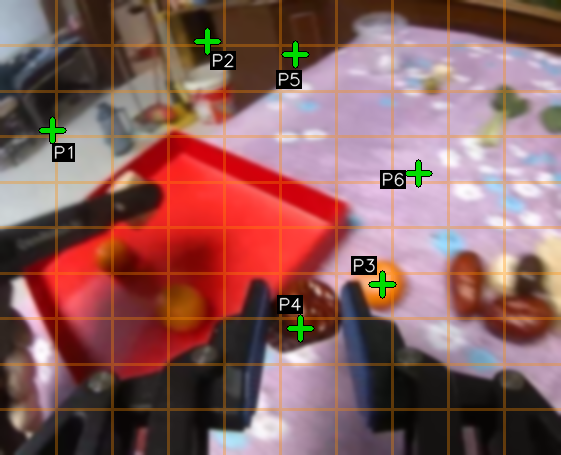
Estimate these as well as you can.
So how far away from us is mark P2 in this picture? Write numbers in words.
One hundred ninety-six centimetres
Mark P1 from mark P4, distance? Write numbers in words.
Three hundred seventy-six centimetres
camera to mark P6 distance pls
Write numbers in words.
Thirty-one centimetres
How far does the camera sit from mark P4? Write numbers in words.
Eleven centimetres
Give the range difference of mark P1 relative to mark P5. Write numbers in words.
One hundred forty-one centimetres
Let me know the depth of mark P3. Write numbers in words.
Twenty-one centimetres
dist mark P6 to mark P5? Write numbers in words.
One hundred thirty-seven centimetres
